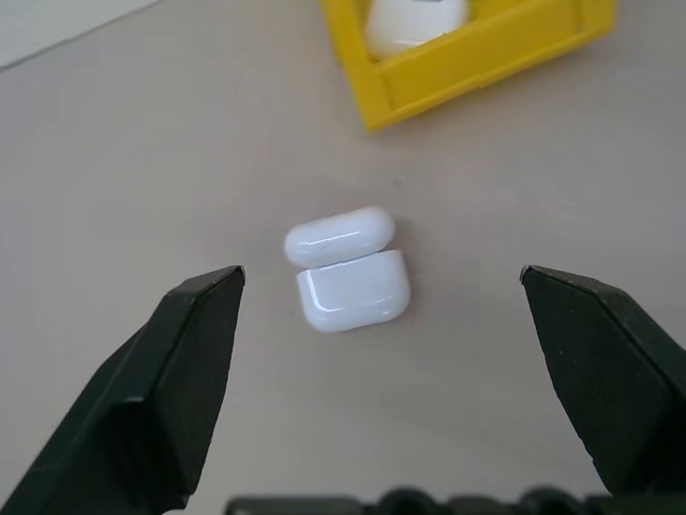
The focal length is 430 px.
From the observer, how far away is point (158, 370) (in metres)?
0.061

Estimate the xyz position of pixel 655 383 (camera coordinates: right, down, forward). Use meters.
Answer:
(0.046, 0.019, 0.061)

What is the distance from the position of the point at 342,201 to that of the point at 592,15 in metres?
0.133

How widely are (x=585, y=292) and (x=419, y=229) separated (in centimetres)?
13.0

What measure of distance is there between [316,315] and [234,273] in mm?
104

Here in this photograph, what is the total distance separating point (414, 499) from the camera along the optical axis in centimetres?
5.0

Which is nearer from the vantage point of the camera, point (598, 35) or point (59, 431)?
point (59, 431)

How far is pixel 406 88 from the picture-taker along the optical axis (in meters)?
0.183

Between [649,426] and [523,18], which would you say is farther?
[523,18]

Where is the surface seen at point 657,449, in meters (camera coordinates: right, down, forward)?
(0.047, 0.028, 0.061)

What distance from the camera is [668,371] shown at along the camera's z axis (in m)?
0.061

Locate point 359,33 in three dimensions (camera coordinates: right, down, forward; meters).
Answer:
(0.006, -0.092, 0.171)

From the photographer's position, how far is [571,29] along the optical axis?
171 mm

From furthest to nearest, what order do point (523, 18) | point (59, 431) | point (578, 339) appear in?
point (523, 18) > point (578, 339) > point (59, 431)

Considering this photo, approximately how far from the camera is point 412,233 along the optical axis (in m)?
0.207

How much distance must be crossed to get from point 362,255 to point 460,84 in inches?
3.44

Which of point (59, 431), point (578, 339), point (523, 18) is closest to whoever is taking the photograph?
point (59, 431)

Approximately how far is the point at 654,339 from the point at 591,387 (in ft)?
0.049

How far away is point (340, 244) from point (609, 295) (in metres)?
0.126

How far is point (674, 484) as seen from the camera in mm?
60

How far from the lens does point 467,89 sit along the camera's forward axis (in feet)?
0.605

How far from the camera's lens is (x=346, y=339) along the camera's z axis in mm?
201

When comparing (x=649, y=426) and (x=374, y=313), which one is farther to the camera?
(x=374, y=313)
